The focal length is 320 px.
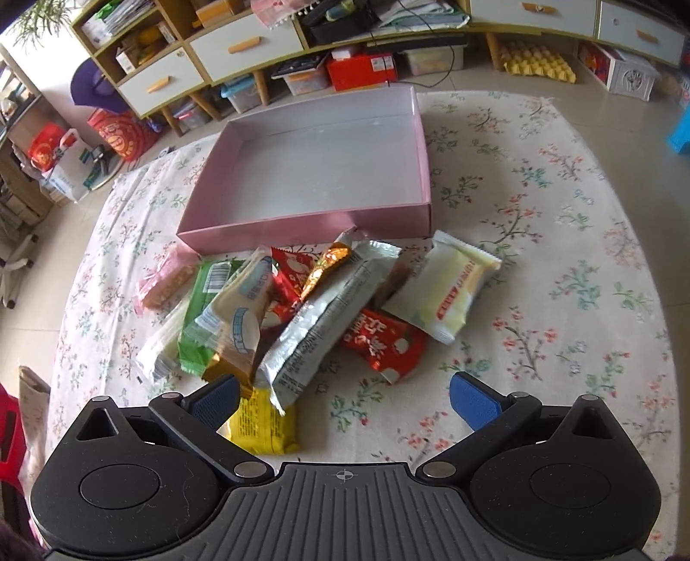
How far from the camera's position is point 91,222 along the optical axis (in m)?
1.208

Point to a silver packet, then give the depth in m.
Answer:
[328,324], 0.218 m

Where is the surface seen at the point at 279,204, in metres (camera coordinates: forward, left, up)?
(0.342, 0.074, 0.103)

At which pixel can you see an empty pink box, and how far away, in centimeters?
(311, 225), 27.9 centimeters

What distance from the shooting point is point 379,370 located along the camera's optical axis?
8.70 inches

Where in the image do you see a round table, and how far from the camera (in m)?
[604,302], 0.208 m

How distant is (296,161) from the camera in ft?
1.203

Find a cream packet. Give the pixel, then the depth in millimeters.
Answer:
[453,289], 240 millimeters

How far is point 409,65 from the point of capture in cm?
90.7

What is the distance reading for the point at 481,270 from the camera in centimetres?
23.9

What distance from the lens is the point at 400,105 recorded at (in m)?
0.346

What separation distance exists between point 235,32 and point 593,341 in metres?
1.193

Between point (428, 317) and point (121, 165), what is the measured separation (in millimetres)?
1768

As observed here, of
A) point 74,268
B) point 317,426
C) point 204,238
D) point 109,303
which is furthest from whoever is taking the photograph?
point 74,268

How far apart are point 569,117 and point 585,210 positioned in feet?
2.622

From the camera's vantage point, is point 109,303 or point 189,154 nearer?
point 109,303

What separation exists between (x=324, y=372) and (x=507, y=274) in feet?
0.565

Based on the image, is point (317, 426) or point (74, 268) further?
point (74, 268)

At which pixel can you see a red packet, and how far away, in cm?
[384,341], 22.3 cm

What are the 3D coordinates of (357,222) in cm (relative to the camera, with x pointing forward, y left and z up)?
(26.9, -1.0, 6.4)

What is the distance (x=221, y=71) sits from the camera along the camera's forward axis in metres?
0.885

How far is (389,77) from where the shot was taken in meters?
0.921
